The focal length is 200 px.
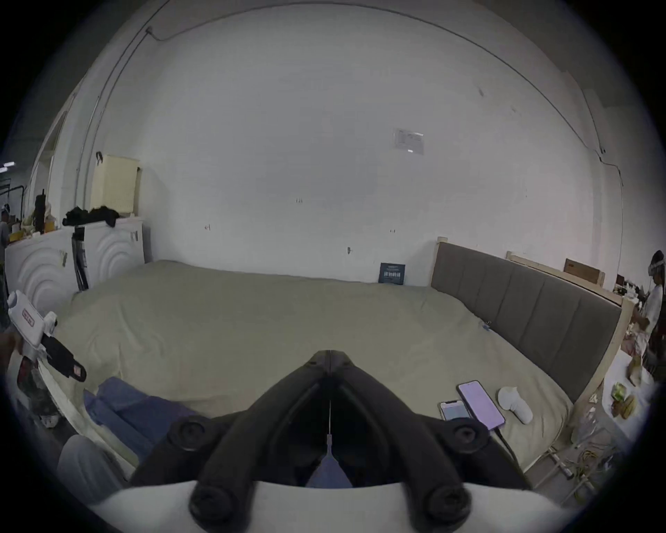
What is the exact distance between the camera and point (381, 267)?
1277 mm

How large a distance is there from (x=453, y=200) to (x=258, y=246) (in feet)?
4.524

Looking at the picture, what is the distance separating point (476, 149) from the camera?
1.089m

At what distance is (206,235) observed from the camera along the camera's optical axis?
117.5cm

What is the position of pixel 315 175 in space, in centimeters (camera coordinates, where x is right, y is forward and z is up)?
(-11.0, 112.5, 56.4)

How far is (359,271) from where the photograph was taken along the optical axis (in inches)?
50.30

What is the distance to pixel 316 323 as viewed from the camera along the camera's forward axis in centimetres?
66.7

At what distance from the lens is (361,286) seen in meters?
1.103

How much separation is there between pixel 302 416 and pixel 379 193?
1.256 meters

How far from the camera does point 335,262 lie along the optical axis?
1.256m

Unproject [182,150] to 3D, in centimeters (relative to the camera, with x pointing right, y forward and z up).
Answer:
(-112.1, 101.1, 86.4)

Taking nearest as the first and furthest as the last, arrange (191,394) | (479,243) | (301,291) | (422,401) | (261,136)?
(191,394)
(422,401)
(301,291)
(261,136)
(479,243)

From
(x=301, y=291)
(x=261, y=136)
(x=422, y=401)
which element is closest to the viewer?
(x=422, y=401)

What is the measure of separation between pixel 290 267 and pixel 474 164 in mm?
1575

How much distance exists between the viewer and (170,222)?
1.133 metres

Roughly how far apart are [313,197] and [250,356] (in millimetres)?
968

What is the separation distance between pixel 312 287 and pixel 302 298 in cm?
15.1

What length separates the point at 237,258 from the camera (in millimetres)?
1222

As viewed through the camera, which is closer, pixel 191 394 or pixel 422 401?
pixel 191 394

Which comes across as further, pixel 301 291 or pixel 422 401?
pixel 301 291

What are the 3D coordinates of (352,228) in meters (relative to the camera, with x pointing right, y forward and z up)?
(0.124, 1.212, 0.242)

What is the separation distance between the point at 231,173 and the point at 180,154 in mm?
531

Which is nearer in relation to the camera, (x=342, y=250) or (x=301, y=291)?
(x=301, y=291)
